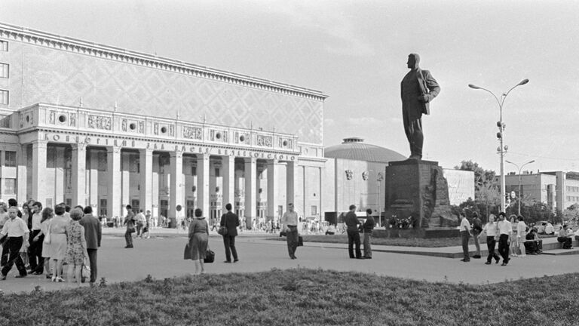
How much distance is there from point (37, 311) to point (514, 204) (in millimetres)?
77482

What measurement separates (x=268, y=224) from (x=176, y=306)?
53.4 meters

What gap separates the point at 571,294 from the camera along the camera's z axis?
1082 centimetres

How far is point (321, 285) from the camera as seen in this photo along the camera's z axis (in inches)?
445

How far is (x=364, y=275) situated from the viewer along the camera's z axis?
42.0 feet

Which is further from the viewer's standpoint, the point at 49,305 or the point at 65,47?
the point at 65,47

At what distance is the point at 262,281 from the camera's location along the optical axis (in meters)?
11.9

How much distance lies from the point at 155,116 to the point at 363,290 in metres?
57.3

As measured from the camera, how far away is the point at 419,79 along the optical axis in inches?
973

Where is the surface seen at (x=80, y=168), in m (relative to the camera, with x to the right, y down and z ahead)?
(-19.37, 0.52, 54.84)

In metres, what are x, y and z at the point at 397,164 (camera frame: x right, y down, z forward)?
(4.45, 0.05, 24.36)

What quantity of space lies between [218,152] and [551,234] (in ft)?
128

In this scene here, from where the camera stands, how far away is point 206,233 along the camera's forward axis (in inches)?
565

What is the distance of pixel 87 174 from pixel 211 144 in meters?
13.8

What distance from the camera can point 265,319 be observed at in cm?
852

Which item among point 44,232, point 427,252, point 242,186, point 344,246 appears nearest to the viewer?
point 44,232

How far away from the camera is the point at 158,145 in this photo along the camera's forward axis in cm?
6172

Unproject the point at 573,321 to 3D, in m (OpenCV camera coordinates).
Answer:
(4.17, 2.32, 8.71)

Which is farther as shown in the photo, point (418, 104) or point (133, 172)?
point (133, 172)

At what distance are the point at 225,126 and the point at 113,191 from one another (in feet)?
56.5

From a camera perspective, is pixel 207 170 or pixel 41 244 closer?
pixel 41 244

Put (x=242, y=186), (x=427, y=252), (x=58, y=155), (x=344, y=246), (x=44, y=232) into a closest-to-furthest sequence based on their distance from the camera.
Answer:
(x=44, y=232) < (x=427, y=252) < (x=344, y=246) < (x=58, y=155) < (x=242, y=186)

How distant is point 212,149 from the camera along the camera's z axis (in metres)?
67.1
